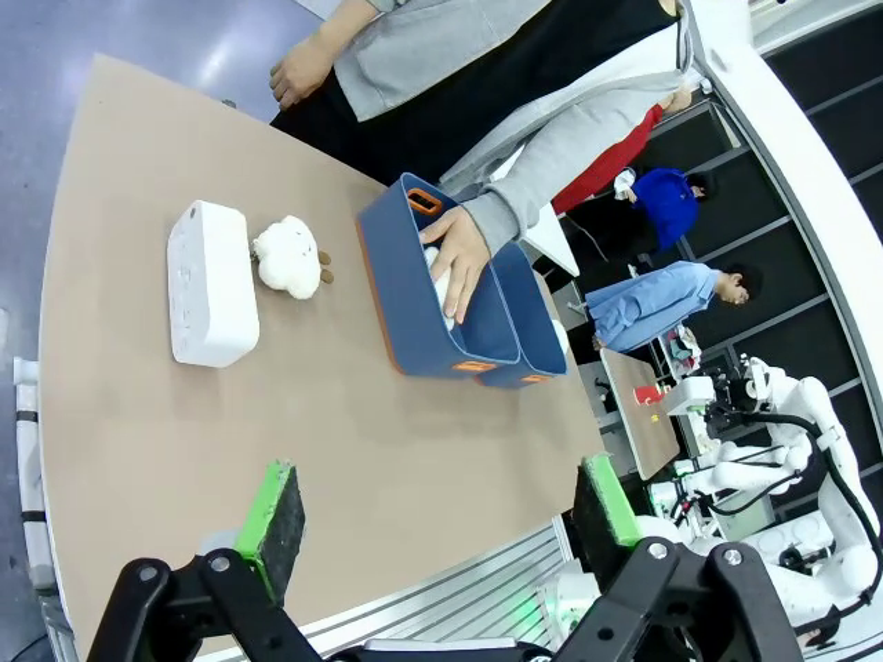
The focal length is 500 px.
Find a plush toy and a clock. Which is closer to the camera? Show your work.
Plush toy: pixel (289, 257), depth ≈ 48.6 cm
Clock: pixel (211, 283), depth ≈ 35.8 cm
Compare the depths: 35.8 < 48.6
Closer: clock
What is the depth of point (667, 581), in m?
0.086
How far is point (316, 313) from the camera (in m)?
0.552
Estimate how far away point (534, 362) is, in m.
0.933
